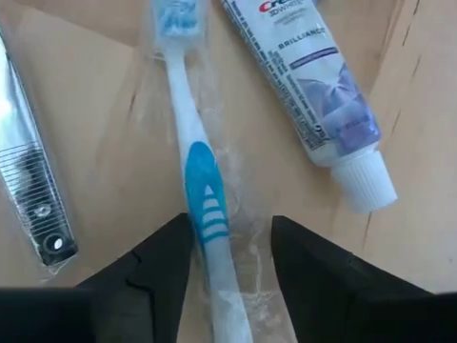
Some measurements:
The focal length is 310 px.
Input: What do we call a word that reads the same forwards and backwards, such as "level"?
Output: A word that reads the same both ways is called a palindrome.
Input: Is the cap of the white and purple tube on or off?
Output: On
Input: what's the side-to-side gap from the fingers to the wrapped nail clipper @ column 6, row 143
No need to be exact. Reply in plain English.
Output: I'd say 70 mm left.
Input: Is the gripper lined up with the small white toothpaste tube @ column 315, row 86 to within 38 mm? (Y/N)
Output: N
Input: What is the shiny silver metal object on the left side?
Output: A nail clipper
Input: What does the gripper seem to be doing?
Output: Reaching to grasp a toothbrush
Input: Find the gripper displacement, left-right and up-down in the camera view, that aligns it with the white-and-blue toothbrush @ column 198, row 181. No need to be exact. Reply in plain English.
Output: 13 mm left and 19 mm up in the gripper's own frame.
